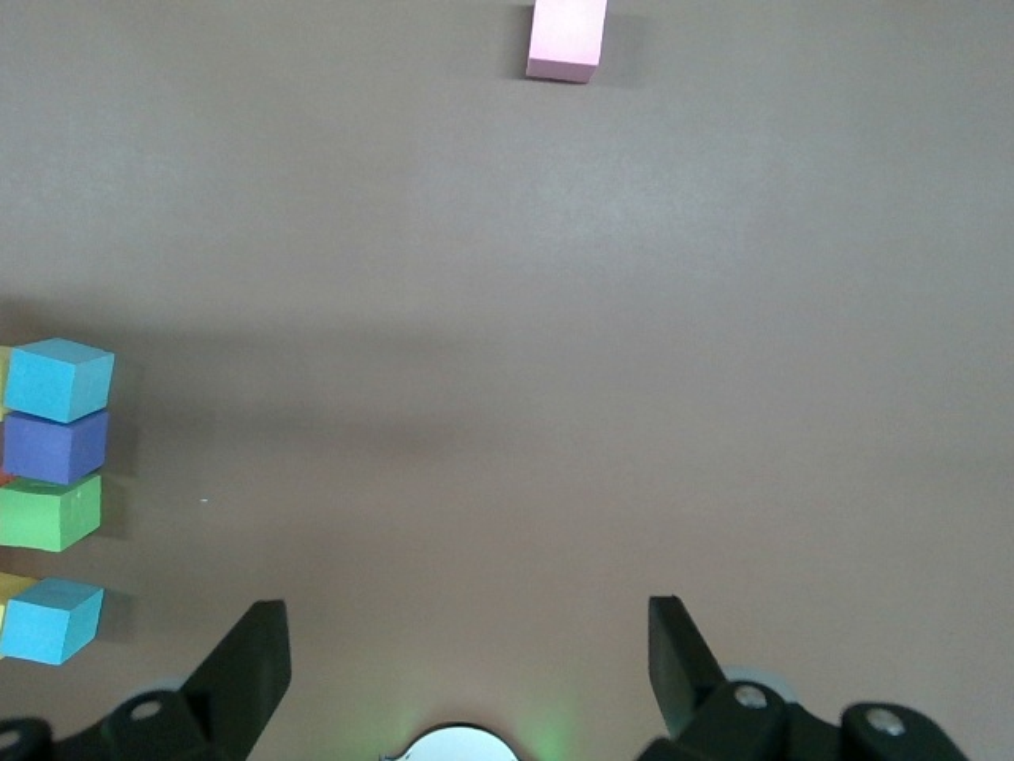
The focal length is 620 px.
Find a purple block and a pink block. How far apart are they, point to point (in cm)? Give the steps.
Purple block: pixel (43, 451), depth ≈ 58.0 cm
Pink block: pixel (564, 48), depth ≈ 50.8 cm
Offset across the image ≈ 60.0 cm
Depth offset = 58.0 − 50.8 = 7.2 cm
Distance = √(offset across the image² + depth offset²) = √(60.0² + 7.2²) = 60.4 cm
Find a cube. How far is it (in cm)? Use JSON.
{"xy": [57, 379], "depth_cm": 56.3}
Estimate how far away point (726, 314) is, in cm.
61.6
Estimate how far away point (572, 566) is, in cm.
67.4
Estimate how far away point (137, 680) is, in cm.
70.3
